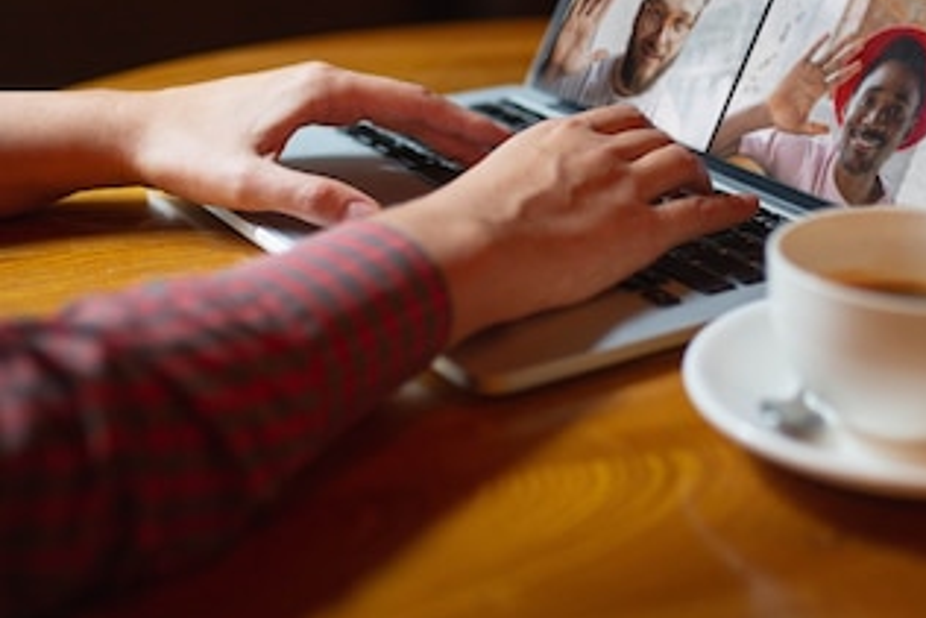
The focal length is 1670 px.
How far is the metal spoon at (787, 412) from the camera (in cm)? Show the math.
Edge pixels: (759, 415), (821, 415)
True size across the line of sight ≈ 2.7 cm
Apparent size = 821 - 759 = 62 px
Distance = focal length · true size / apparent size = 1670 · 2.7 / 62 = 72.7 cm
